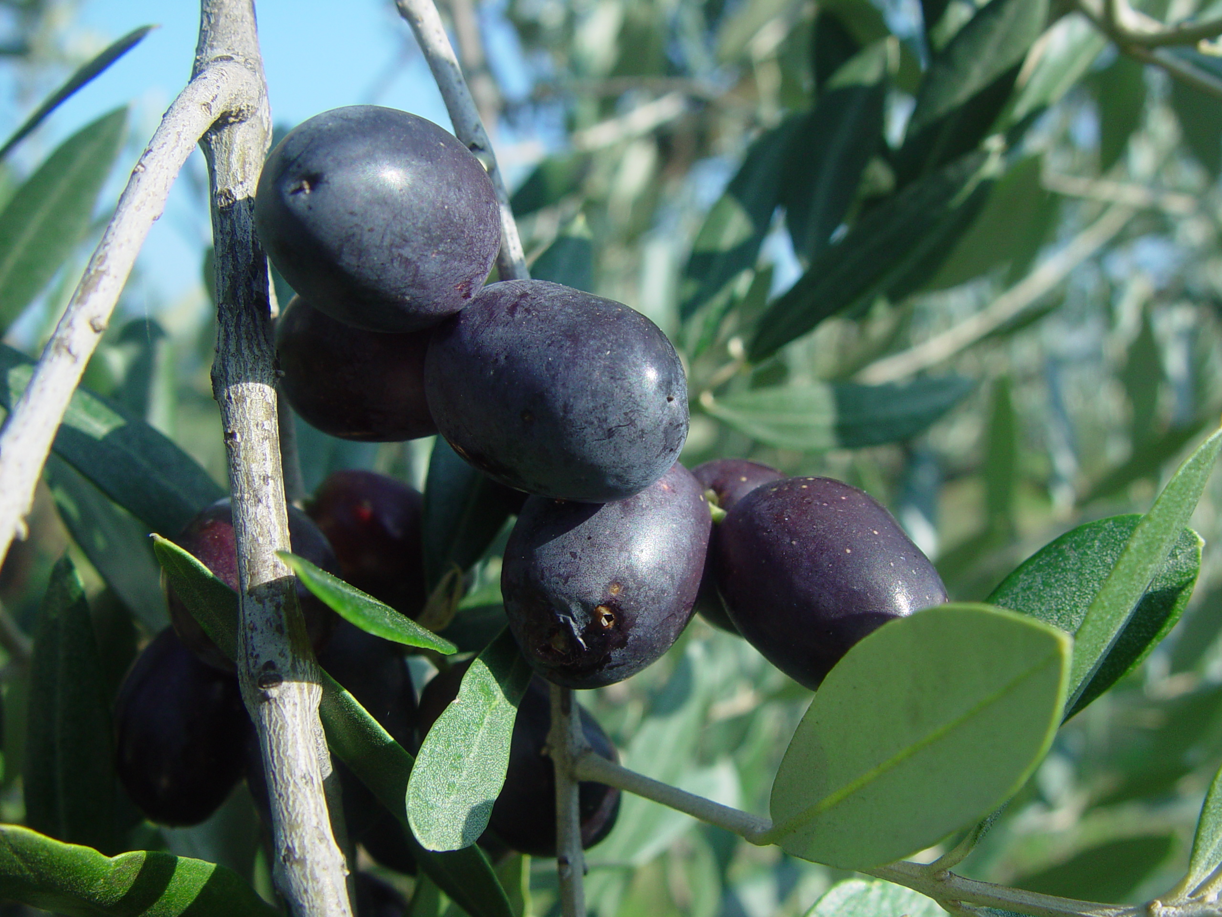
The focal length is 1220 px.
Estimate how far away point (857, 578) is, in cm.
10.5
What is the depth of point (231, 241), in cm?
10.3
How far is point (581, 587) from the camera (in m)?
0.10
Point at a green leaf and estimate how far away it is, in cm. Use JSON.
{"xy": [919, 734], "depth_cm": 8.7}
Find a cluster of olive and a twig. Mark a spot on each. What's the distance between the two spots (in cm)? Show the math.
Cluster of olive: at (529, 437), depth ≈ 10.0 cm
Twig: at (1001, 302), depth ≈ 26.9 cm
Difference in the image plane ≈ 9.8 cm
Depth difference = 26.9 − 10.0 = 16.9 cm
Distance = √(difference in the image plane² + depth difference²) = √(9.8² + 16.9²) = 19.5 cm
